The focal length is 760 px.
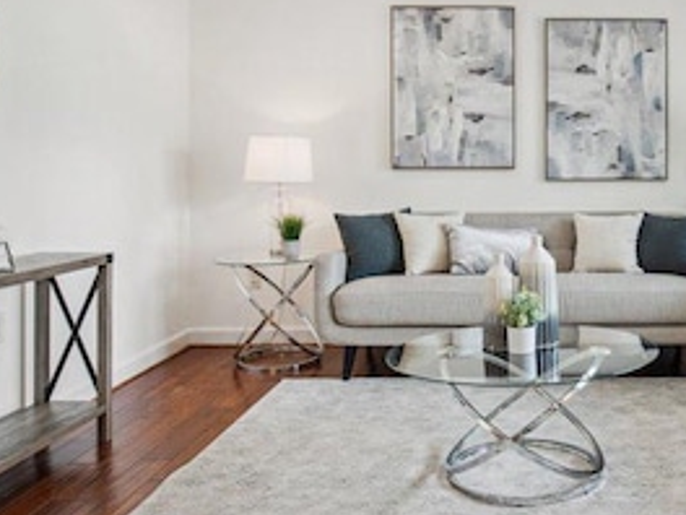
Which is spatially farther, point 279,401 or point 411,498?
point 279,401

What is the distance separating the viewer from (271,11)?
5064mm

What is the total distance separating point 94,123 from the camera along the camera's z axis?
4.16 meters

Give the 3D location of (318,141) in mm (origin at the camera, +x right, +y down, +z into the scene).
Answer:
(-135, -768, 5106)

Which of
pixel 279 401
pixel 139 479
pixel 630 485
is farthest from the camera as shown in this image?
pixel 279 401

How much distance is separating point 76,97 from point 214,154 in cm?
134

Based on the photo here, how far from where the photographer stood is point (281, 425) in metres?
3.62

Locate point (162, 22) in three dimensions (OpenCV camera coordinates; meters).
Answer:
(-1.04, -1.43, 4.82)

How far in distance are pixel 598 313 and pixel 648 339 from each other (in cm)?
30

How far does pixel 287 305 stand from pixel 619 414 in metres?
2.48

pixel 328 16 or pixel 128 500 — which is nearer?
pixel 128 500

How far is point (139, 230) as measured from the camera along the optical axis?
4.67 meters

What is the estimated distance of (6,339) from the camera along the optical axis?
3.56 metres

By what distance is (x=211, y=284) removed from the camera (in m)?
5.31

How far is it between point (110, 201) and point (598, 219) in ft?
8.83

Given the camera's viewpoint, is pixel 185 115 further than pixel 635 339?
Yes

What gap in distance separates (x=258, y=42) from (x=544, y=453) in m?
3.33

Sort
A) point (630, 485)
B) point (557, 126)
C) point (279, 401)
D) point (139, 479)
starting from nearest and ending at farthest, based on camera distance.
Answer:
point (630, 485)
point (139, 479)
point (279, 401)
point (557, 126)

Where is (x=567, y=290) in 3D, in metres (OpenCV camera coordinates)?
(1.22, 0.18, 4.01)

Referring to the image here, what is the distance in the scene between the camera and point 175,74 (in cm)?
502

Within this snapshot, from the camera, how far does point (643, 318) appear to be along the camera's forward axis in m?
3.89

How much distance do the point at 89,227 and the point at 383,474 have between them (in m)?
2.05

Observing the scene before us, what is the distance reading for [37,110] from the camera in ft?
12.1
